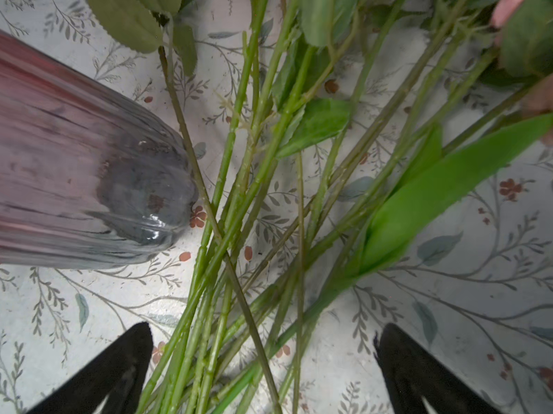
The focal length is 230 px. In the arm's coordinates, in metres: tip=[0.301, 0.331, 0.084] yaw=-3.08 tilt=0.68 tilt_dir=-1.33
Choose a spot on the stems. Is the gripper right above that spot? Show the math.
Stems: pixel (232, 216)
Where the gripper would land: (275, 305)
Gap right in the picture ≈ -0.022 m
Gap up in the picture ≈ 0.050 m
Picture right, in the arm's axes = (cos(yaw), sin(yaw)) = (cos(-3.08), sin(-3.08)) = (-0.998, -0.062)
Picture up, in the arm's axes = (-sin(yaw), cos(yaw)) = (0.062, -0.998)
Move = gap right × picture right + gap up × picture up = -0.022 × (-0.998, -0.062) + 0.050 × (0.062, -0.998) = (0.025, -0.049) m
New position = tip + move = (0.301, 0.331) + (0.025, -0.049) = (0.326, 0.282) m
Length of the move = √(0.025² + (-0.049)²) = 0.055 m
Lined up (within 0.02 m)? 0.055 ≥ 0.02, so no
